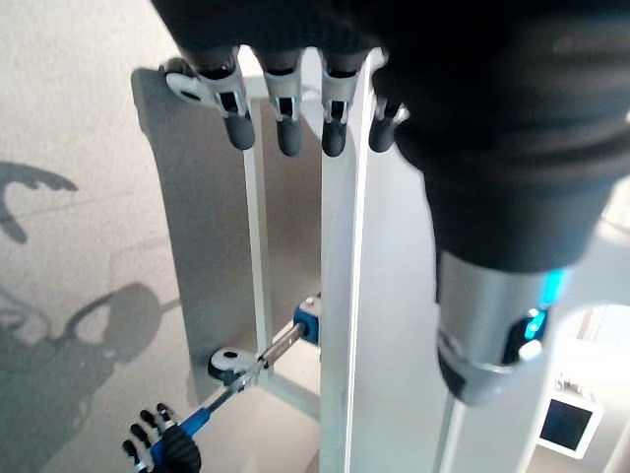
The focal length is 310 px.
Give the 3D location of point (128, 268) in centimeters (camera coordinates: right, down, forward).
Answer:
(-38.1, 3.1, 61.5)

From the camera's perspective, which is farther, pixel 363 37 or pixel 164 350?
pixel 164 350

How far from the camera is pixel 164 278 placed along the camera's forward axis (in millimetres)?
684

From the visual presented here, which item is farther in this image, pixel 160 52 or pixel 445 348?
pixel 160 52

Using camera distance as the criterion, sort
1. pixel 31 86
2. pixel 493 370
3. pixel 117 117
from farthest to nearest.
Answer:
pixel 117 117 > pixel 31 86 > pixel 493 370

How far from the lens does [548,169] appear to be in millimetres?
54

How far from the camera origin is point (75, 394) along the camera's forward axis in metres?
0.594

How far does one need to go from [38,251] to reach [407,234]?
572mm

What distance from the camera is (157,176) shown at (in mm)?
615

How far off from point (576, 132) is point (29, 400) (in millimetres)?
783

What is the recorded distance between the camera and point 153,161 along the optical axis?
1.974 feet

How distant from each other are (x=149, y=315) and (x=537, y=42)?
0.771m

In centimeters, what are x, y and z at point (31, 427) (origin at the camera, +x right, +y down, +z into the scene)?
(-51.6, 31.2, 54.4)

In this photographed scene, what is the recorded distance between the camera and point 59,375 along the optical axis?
563 millimetres

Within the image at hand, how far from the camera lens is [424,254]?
0.942 feet

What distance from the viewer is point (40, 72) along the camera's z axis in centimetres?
44.2

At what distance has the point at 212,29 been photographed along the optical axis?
0.228ft

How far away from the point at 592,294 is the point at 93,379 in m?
0.799

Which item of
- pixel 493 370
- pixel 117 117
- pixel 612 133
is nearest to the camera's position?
pixel 612 133

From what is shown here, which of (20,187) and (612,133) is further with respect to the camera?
(20,187)

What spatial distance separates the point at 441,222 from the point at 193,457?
1.510 feet

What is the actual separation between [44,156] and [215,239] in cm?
35.7

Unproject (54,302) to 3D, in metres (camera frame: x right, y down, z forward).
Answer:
(-0.454, 0.085, 0.529)
